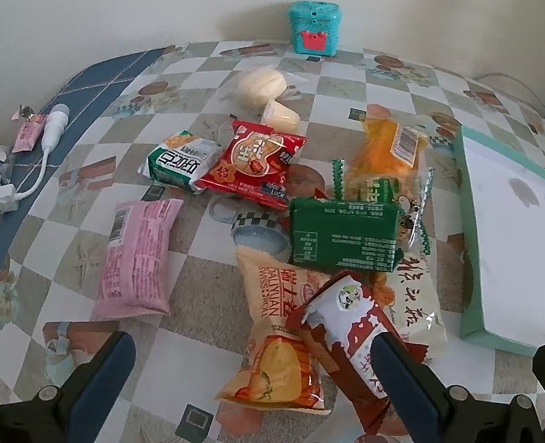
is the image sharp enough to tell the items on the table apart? Yes, the items are in clear enough focus to tell apart.
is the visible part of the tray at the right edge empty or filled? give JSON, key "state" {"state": "empty"}
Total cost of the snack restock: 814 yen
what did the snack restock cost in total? 814 yen
Please identify which of pixel (255, 172) and the teal tray at (474, 328) is nearest the camera. The teal tray at (474, 328)
Now determine: pixel (436, 344) or pixel (272, 245), which is farther from the camera? Pixel (272, 245)
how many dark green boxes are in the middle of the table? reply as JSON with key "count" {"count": 1}
